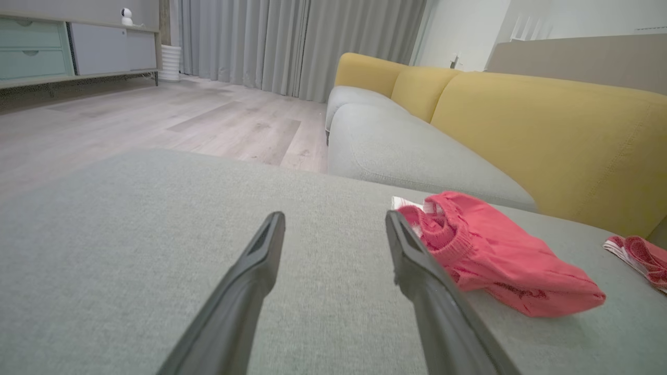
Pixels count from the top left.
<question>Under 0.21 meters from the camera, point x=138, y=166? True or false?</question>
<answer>false</answer>
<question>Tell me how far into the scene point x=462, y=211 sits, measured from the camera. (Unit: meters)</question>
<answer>around 0.325 meters</answer>
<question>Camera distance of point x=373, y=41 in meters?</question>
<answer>around 3.211 meters</answer>
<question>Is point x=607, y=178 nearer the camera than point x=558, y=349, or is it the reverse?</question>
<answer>point x=558, y=349</answer>
